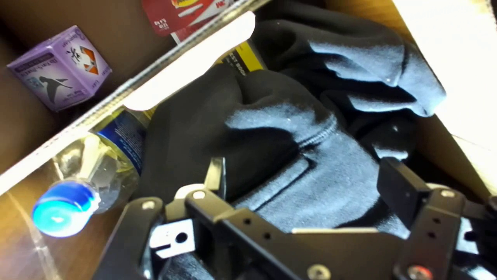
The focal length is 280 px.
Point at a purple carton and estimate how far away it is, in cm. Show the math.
Location: (60, 68)
Endpoints: (33, 93), (93, 47)
Size in pixels = sqrt((93 - 33)^2 + (93 - 47)^2) = 76 px
Actual size ≈ 8.3 cm
Distance = focal length * actual size / size in pixels = 280 * 8.3 / 76 = 30.6 cm
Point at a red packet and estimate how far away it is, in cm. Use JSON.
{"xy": [174, 15], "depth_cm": 33.9}
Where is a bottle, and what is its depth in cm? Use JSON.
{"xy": [106, 171], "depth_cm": 22.0}
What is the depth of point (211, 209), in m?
0.11
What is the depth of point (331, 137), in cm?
20.7
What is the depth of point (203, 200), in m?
0.11
